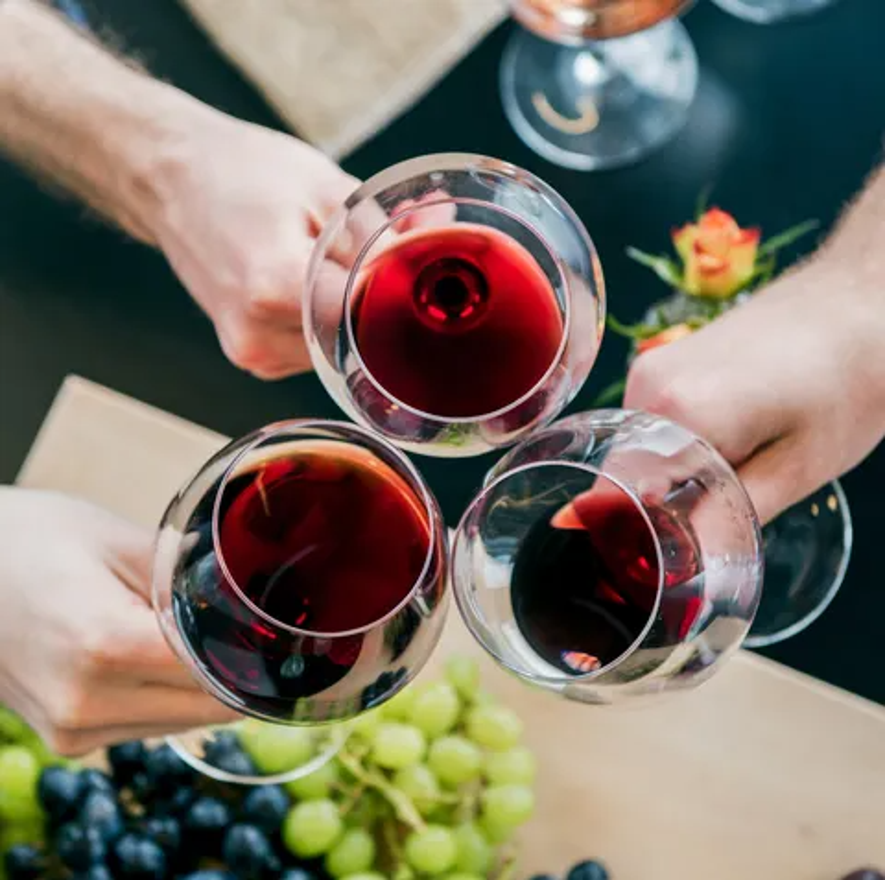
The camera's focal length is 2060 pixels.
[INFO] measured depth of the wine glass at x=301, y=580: 68.4 centimeters.
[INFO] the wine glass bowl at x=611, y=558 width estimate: 9.3 centimeters.
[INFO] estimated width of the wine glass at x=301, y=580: 9.6 centimeters.
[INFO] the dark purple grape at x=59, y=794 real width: 2.1 centimeters.
